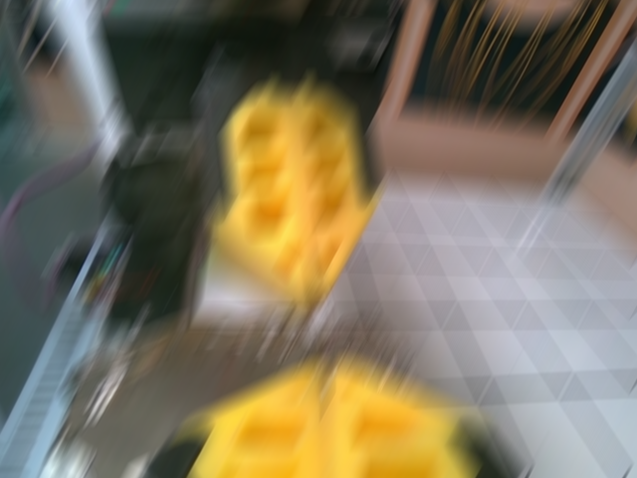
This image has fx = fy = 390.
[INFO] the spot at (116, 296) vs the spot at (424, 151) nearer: the spot at (116, 296)
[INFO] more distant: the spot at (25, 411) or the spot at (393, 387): the spot at (25, 411)
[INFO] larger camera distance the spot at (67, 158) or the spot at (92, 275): the spot at (67, 158)
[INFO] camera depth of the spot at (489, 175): 81.6 cm
